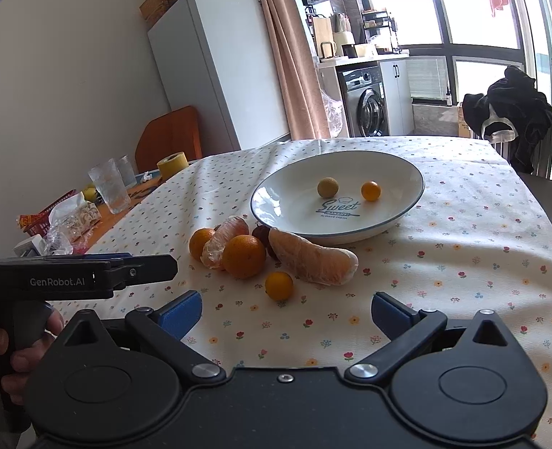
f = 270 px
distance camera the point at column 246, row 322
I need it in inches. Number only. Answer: 8.5
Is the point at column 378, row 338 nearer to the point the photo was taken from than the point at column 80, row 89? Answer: Yes
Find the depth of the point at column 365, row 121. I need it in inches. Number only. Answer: 68.6
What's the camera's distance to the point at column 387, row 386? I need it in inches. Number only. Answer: 2.0
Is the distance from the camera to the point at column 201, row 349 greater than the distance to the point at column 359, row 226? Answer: No
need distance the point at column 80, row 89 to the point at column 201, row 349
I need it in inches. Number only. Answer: 57.2
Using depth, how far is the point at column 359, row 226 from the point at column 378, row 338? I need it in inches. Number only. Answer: 5.2
